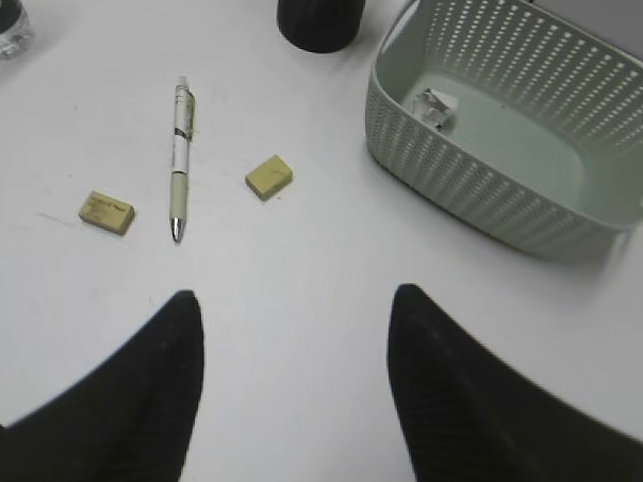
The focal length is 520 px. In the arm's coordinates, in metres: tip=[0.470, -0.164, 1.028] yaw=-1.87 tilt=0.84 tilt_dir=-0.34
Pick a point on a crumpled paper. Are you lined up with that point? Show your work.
Crumpled paper: pixel (435, 102)
Where the gripper would land if lowered straight down: (277, 407)
Error right in the picture ≈ 0.124 m
Error up in the picture ≈ 0.227 m
Picture right, in the arm's axes = (cos(yaw), sin(yaw)) = (cos(-1.87), sin(-1.87)) = (-0.295, -0.956)
Picture up, in the arm's axes = (-sin(yaw), cos(yaw)) = (0.956, -0.295)
Move = error right × picture right + error up × picture up = 0.124 × (-0.295, -0.956) + 0.227 × (0.956, -0.295) = (0.180, -0.186) m
New position = tip + move = (0.470, -0.164) + (0.180, -0.186) = (0.650, -0.350) m
Distance to move = √(0.180² + (-0.186)²) = 0.259 m
Lined up (within 0.02 m)? 0.259 ≥ 0.02, so no
